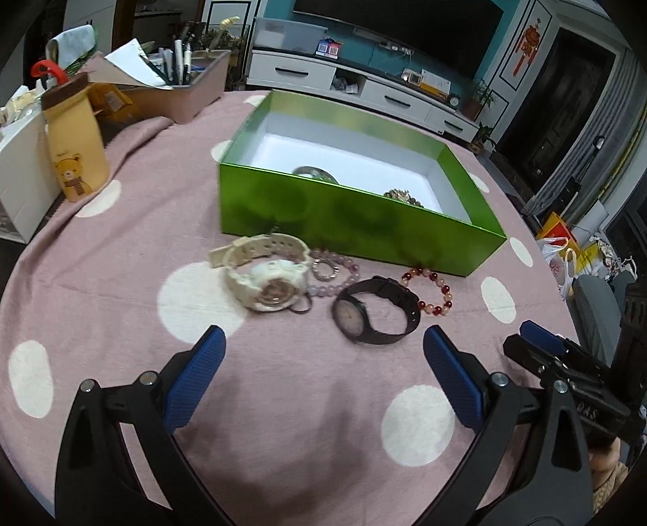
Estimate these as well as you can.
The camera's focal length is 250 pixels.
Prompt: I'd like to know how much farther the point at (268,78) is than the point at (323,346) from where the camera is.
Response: Roughly 122.2 centimeters

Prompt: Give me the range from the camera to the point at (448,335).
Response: Roughly 20.8 centimeters

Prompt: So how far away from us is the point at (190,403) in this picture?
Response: Roughly 6.9 centimeters

